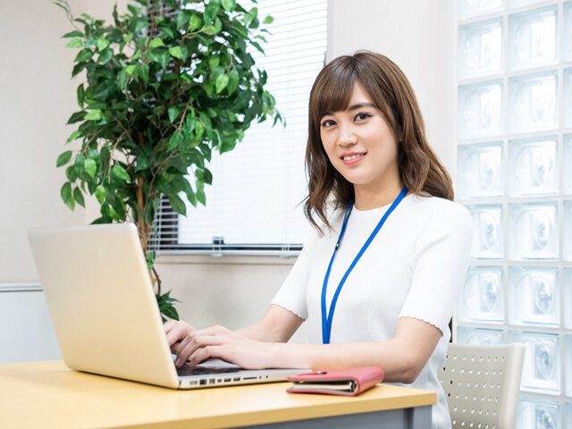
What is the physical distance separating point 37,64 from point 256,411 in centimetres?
343

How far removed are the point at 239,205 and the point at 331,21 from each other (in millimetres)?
1031

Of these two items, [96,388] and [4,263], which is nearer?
[96,388]

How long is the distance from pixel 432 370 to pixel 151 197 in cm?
185

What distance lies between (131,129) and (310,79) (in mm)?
858

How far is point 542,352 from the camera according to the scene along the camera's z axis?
92.7 inches

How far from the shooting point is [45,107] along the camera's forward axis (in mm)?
3934

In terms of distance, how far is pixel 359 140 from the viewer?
1.70 meters

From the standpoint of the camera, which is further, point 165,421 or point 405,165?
point 405,165

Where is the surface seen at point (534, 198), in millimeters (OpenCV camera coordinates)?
(854, -54, 2389)

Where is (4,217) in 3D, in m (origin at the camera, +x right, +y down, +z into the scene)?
(-1.52, 0.02, 3.76)

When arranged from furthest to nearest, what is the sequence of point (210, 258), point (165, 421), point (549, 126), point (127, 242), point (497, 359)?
point (210, 258) → point (549, 126) → point (497, 359) → point (127, 242) → point (165, 421)

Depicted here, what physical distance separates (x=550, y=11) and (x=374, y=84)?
1041 mm

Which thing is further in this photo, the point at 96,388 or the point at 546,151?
the point at 546,151

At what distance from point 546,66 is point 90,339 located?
182cm

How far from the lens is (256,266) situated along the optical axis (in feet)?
10.8

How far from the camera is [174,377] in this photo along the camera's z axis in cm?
112

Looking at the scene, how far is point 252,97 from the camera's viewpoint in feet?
9.75

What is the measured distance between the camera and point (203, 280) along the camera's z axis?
3523mm

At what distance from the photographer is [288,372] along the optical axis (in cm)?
124

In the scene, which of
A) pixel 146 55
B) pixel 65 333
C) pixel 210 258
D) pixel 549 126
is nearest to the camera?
pixel 65 333

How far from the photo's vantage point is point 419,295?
146 centimetres

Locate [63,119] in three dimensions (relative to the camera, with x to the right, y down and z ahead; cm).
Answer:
(-128, -55, 400)
